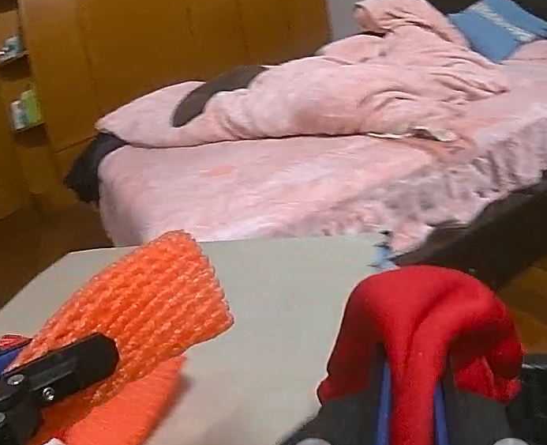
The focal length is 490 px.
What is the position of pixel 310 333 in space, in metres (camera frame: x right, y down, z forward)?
(0.033, 0.105, 0.450)

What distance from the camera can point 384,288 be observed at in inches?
4.74

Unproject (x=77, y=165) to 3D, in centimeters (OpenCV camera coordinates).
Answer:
(-88.0, -24.8, 201.2)

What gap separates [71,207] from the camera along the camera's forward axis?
10.421ft

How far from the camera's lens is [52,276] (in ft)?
2.490

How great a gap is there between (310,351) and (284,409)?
0.072 meters

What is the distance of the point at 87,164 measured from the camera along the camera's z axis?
1950 millimetres

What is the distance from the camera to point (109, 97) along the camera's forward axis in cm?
313.0

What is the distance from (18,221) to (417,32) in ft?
10.044

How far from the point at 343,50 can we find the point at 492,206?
2.640 feet

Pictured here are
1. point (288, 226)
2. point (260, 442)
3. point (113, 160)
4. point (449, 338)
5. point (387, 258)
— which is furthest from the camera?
point (113, 160)

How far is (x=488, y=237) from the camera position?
3.578ft

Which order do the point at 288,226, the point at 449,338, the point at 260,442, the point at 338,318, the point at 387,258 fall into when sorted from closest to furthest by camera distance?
the point at 449,338
the point at 260,442
the point at 338,318
the point at 387,258
the point at 288,226

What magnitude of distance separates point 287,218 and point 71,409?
73.4cm

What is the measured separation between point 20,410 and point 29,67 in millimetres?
3520

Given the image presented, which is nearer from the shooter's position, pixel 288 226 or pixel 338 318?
pixel 338 318

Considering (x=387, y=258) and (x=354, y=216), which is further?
(x=354, y=216)

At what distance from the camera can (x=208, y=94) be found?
1574 millimetres

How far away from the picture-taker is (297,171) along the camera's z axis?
3.468ft

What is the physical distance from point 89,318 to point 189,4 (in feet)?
11.215

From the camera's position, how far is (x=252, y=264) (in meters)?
0.605

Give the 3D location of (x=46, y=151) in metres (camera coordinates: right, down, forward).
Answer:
(-1.658, -0.501, 3.184)

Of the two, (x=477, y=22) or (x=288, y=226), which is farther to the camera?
(x=477, y=22)
